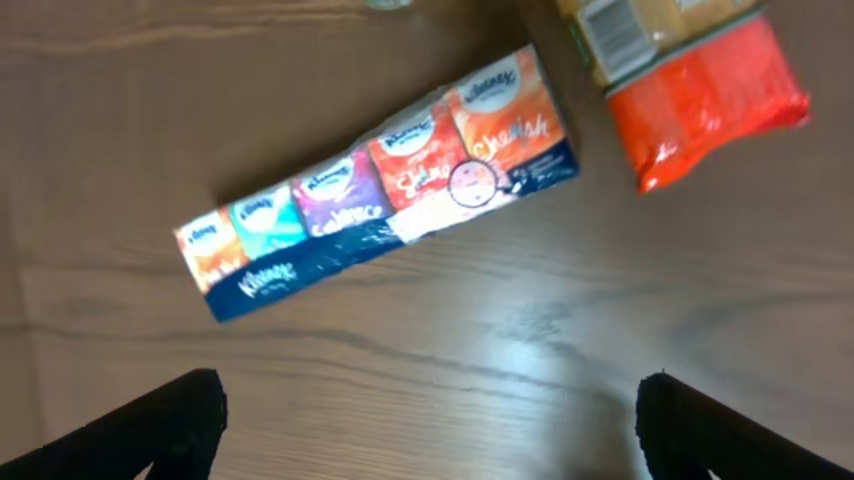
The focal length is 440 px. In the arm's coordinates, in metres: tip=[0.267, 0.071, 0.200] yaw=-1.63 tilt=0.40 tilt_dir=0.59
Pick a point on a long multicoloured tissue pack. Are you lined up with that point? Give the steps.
Long multicoloured tissue pack: at (380, 188)
Spot straight below the gripper: (504, 248)
Error right in the picture ≈ -0.069 m
Error up in the picture ≈ 0.041 m
Picture right, in the arm's axes = (cos(yaw), sin(yaw)) = (cos(-1.63), sin(-1.63)) = (-0.059, -0.998)
Picture up, in the arm's axes = (-sin(yaw), cos(yaw)) = (0.998, -0.059)
Move = error right × picture right + error up × picture up = -0.069 × (-0.059, -0.998) + 0.041 × (0.998, -0.059) = (0.045, 0.066) m
Goal = tip + move = (0.267, 0.071) + (0.045, 0.066) = (0.312, 0.137) m
Distance to move = √(0.045² + 0.066²) = 0.080 m
Lined up (within 0.02 m)? 0.080 ≥ 0.02, so no
